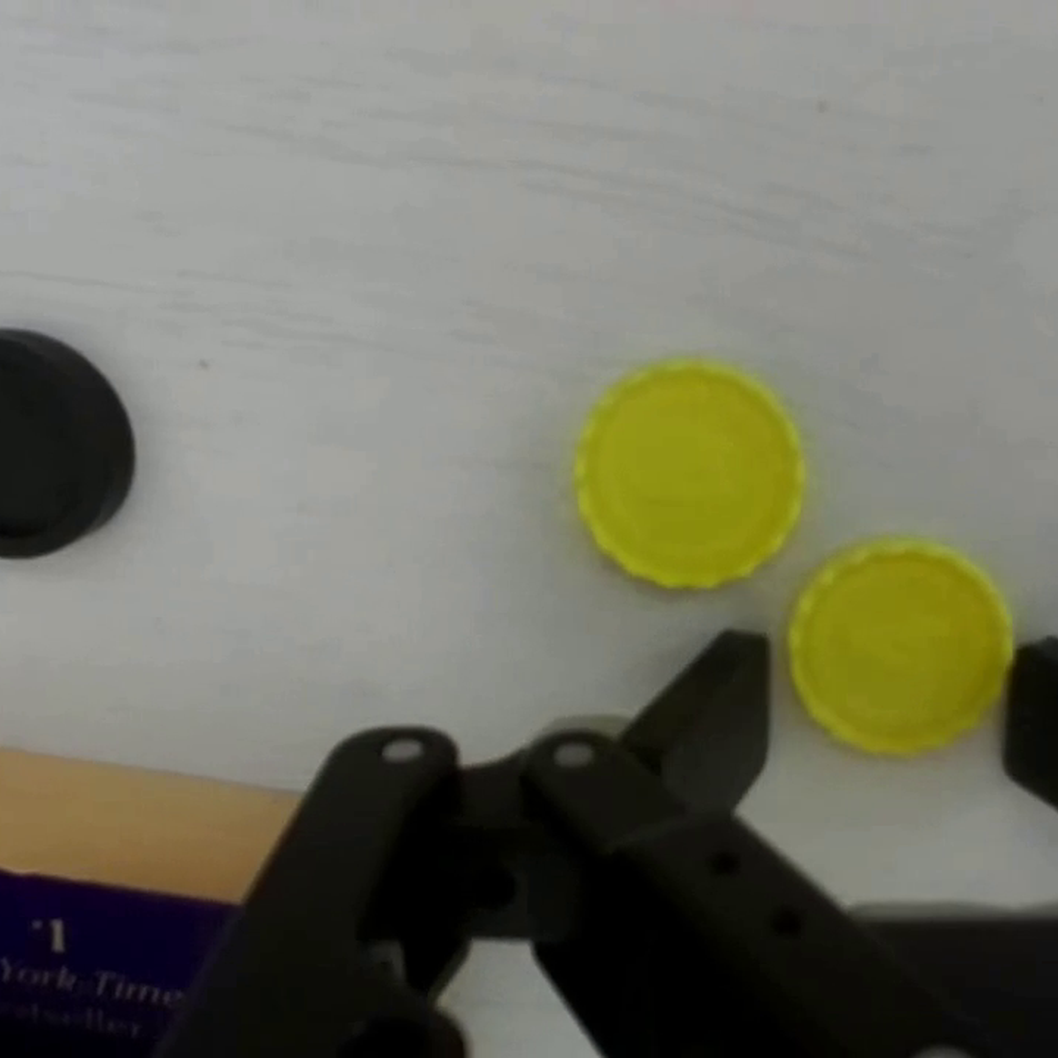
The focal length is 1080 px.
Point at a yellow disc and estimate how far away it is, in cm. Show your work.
Position in the image: (902, 648)
Opposite edges: (786, 647), (1013, 647)
Apparent size = 1013 − 786 = 227 px
True size ≈ 3.2 cm
Depth = focal length × true size / apparent size = 1080 × 3.2 / 227 = 15.2 cm
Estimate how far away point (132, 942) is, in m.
0.144
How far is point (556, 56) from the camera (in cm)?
13.6
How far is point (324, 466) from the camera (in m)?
0.152
